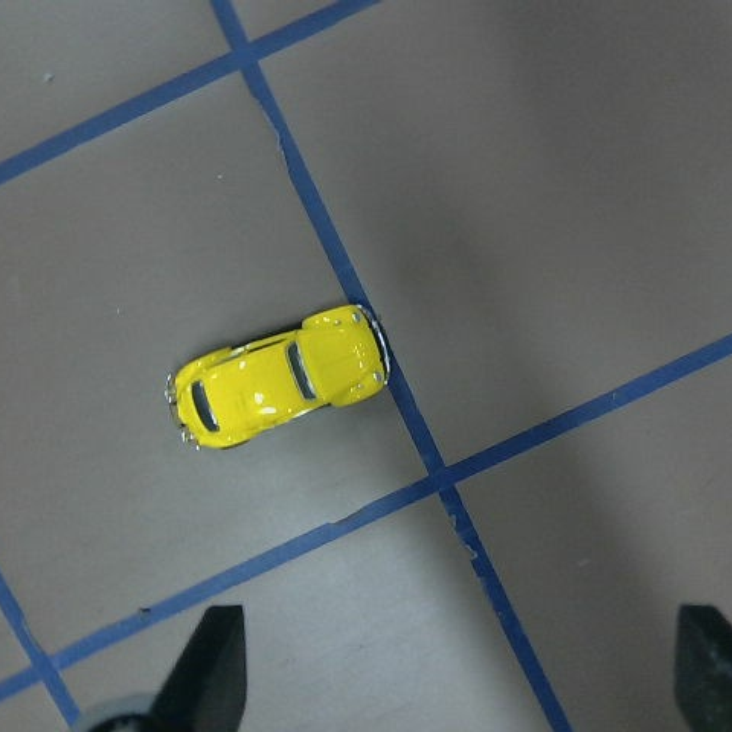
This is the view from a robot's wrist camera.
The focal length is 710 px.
What is the length of the yellow beetle car at its widest or tallest, whichever is longer (centimeters)? Return JSON. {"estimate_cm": 11.1}
width of the yellow beetle car (centimeters)? Return JSON. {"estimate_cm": 4.2}
